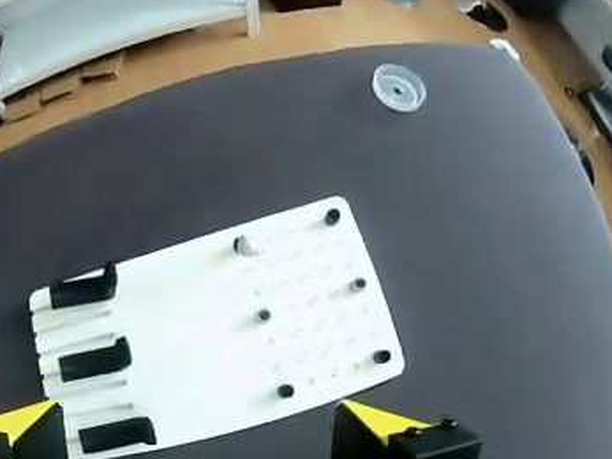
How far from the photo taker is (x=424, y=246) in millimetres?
334

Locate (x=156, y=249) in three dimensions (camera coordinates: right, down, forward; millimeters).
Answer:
(-128, 16, 303)

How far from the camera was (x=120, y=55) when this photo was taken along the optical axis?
1299 mm

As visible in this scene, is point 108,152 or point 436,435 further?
point 108,152

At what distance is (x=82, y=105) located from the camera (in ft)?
4.053

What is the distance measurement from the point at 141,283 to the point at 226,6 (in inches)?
54.40

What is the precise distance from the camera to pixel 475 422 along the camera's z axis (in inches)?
11.09

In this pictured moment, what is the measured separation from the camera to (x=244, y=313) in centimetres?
28.5

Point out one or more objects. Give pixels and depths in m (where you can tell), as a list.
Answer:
- board (217, 327): 0.279 m
- small clear round dish (399, 82)

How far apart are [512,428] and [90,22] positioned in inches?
70.00

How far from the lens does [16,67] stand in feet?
3.643

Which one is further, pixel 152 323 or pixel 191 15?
pixel 191 15

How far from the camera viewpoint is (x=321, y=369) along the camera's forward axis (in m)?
0.277

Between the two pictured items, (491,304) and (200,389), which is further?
(491,304)

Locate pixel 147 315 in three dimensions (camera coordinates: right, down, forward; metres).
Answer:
(-0.126, 0.068, 0.275)

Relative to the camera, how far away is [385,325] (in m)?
0.297

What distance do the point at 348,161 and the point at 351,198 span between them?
4.0cm

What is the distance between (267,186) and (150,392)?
20.5 cm
